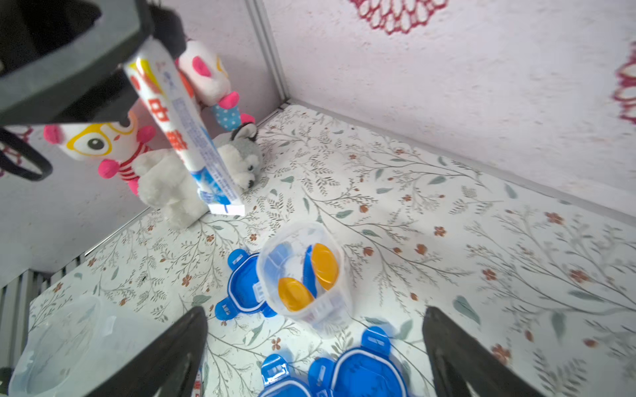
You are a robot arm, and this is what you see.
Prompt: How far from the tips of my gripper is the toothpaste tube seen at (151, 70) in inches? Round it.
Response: 5

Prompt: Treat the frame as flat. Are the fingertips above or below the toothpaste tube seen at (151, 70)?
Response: below

